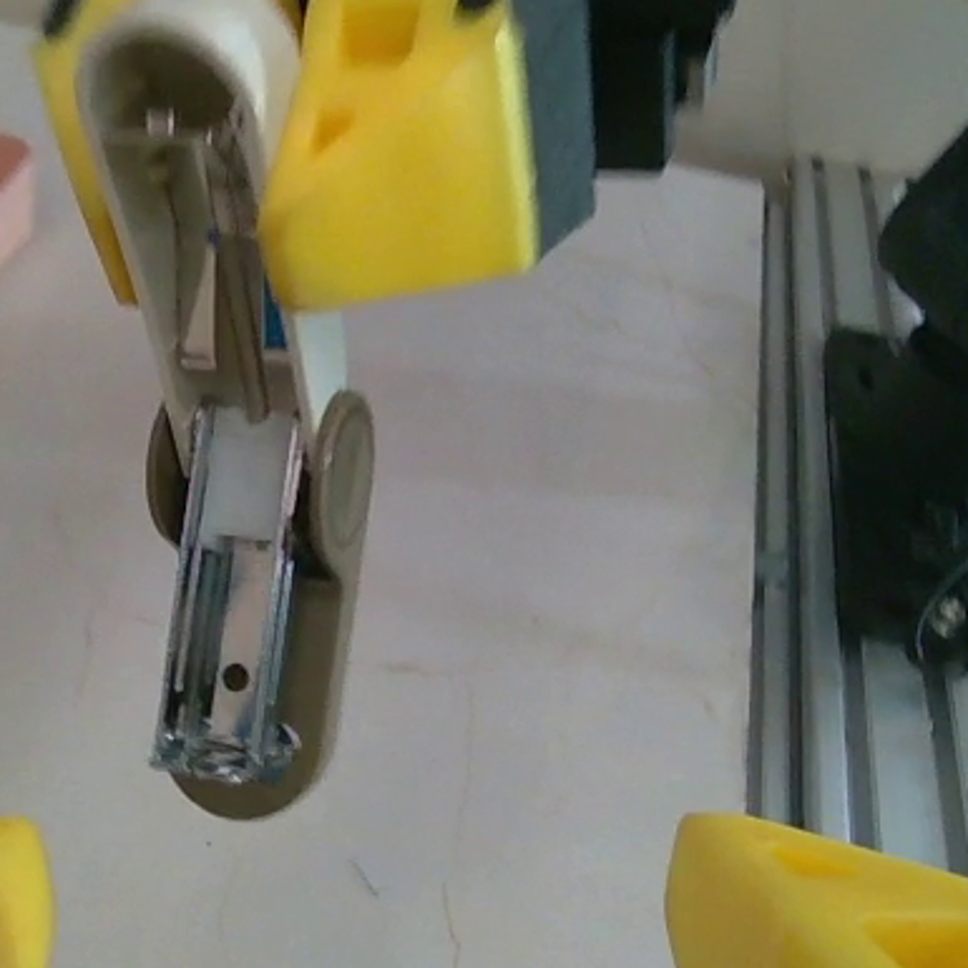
Query: In this picture, how far from the camera is the stapler at 250,627? (in centimeters) No need to be exact.
Result: 14 centimetres
Query: Is the gripper lined up with the stapler at 250,627 to within 3 centimetres?
Result: yes
